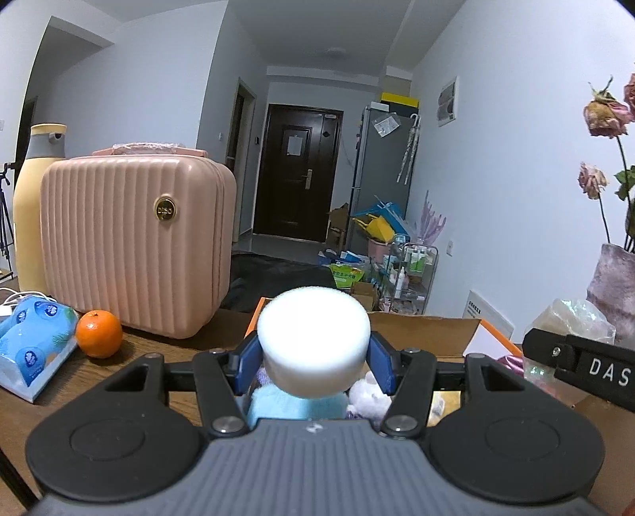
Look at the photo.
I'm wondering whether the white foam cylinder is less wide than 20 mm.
No.
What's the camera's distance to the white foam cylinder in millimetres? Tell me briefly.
Maybe 137 mm.
